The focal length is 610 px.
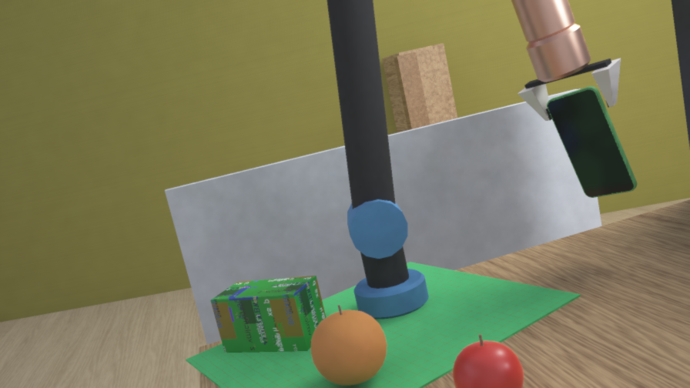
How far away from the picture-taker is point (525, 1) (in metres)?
0.731

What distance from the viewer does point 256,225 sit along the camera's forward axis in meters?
1.135

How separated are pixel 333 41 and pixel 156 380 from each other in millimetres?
2090

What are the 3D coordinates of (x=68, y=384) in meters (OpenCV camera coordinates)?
(-1.186, 0.819, 2.628)

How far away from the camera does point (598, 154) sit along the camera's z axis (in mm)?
790

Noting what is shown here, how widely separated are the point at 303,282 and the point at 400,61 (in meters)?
2.129

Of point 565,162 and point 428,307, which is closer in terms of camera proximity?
point 428,307

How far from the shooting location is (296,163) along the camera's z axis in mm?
1139

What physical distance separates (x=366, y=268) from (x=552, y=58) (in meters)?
0.348

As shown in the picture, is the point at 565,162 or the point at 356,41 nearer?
the point at 356,41

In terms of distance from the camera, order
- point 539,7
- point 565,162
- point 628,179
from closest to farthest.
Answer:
point 539,7
point 628,179
point 565,162

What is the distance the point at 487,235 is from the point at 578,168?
17.65 inches

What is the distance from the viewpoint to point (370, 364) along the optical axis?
0.598 meters

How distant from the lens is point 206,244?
43.96 inches

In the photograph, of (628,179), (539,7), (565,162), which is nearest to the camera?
(539,7)

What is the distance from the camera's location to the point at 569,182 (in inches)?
50.45

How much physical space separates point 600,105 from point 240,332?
0.528m

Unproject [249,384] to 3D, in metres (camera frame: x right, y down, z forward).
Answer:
(-0.105, 0.211, 0.676)

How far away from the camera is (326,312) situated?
84.2 centimetres

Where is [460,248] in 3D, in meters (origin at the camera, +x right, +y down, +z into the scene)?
(0.233, 0.110, 1.239)

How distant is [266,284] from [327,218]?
15.59 inches

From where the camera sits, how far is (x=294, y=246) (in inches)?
45.52

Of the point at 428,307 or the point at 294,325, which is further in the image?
the point at 428,307
